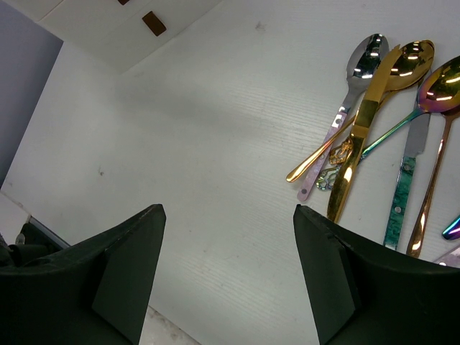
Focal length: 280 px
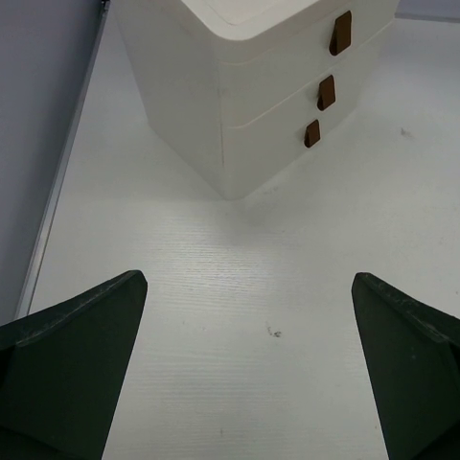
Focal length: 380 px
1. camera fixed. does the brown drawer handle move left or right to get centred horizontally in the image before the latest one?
right
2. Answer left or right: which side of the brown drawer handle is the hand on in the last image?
left
